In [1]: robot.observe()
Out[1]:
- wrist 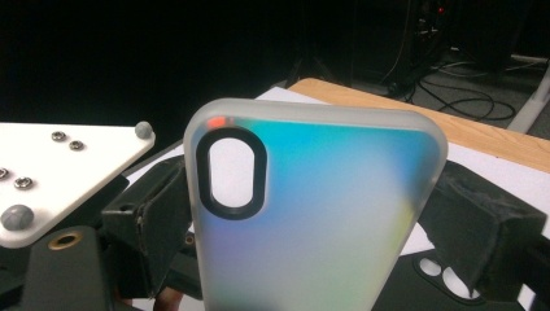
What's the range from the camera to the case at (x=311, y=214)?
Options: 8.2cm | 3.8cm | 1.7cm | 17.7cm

8.2cm

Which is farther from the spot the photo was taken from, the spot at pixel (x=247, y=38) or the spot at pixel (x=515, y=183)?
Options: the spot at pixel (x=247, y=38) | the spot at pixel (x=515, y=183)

the spot at pixel (x=247, y=38)

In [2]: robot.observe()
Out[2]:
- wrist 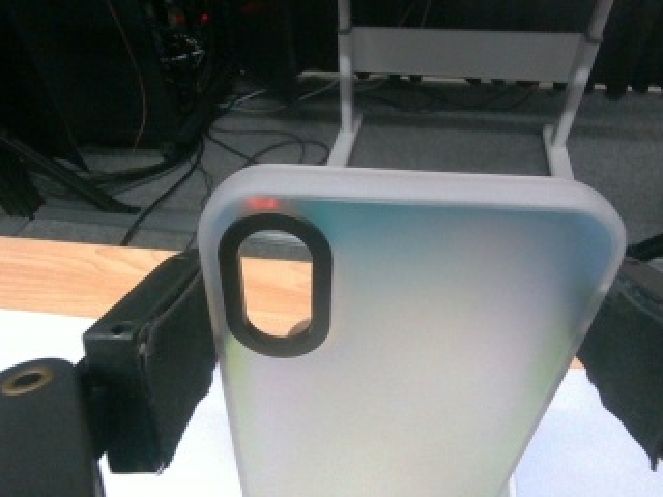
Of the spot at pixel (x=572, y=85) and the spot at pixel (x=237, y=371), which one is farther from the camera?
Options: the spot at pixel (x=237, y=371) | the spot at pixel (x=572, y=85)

the spot at pixel (x=572, y=85)

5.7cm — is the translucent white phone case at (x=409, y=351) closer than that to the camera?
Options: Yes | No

No

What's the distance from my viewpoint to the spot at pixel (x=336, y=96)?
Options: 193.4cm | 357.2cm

193.4cm

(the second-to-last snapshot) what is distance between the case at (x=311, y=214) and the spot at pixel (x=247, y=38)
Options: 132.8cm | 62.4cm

132.8cm

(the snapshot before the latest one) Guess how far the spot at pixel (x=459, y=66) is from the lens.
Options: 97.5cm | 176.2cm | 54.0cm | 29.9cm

176.2cm

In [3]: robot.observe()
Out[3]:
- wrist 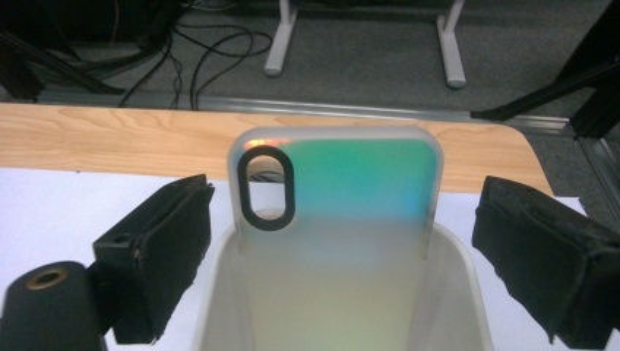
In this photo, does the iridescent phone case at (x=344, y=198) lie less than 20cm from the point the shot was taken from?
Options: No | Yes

Yes

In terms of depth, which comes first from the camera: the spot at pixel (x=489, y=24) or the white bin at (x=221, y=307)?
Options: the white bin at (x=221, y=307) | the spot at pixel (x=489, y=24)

the white bin at (x=221, y=307)

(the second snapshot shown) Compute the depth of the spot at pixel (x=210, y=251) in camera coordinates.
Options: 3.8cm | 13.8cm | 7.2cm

7.2cm

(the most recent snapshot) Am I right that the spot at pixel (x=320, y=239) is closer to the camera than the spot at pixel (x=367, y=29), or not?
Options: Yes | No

Yes

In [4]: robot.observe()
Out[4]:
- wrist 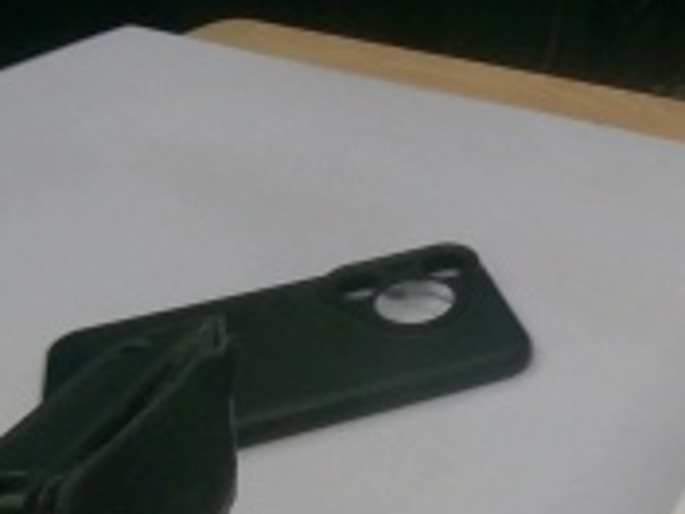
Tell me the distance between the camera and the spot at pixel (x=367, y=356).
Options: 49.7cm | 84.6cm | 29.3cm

29.3cm

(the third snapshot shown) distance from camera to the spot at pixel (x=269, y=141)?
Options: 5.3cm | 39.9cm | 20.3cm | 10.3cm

10.3cm

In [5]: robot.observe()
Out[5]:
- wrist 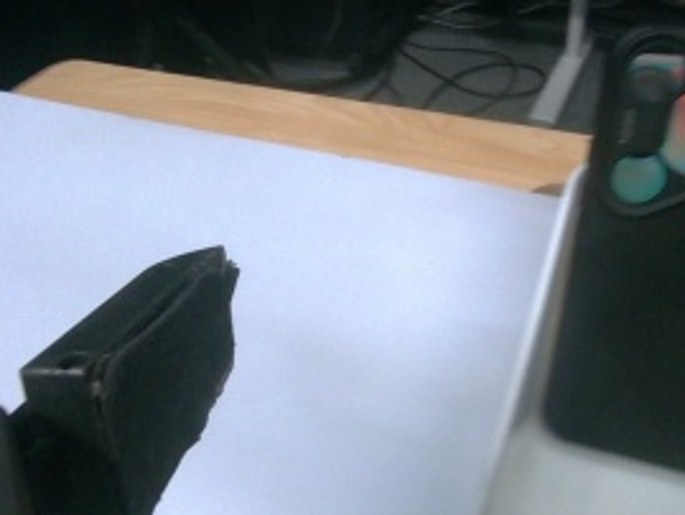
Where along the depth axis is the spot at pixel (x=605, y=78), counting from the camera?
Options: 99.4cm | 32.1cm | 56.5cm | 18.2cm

18.2cm

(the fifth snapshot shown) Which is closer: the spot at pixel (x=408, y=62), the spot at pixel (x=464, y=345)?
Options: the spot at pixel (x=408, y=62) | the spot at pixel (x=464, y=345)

the spot at pixel (x=464, y=345)

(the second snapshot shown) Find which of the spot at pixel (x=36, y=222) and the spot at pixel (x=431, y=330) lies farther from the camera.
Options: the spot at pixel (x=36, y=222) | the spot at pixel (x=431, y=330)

the spot at pixel (x=36, y=222)

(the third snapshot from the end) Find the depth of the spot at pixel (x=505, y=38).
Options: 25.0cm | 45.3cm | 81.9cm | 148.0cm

148.0cm

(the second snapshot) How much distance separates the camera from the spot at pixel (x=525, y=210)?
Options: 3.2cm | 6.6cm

6.6cm

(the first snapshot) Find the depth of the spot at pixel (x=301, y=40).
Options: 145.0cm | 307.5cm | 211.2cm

145.0cm

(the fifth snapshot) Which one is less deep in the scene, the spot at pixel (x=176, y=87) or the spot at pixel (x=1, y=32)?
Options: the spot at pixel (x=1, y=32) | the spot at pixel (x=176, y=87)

the spot at pixel (x=176, y=87)

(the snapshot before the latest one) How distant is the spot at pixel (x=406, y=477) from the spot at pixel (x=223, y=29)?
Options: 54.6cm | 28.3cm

54.6cm

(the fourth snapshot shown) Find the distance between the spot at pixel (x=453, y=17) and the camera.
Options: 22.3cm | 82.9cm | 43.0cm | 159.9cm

159.9cm

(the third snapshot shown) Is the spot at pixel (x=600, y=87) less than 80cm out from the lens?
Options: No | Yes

No

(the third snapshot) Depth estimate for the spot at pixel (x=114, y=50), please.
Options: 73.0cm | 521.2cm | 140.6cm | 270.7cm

140.6cm

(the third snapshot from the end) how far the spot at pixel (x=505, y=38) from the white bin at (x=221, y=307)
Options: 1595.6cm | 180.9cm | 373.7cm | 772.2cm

180.9cm

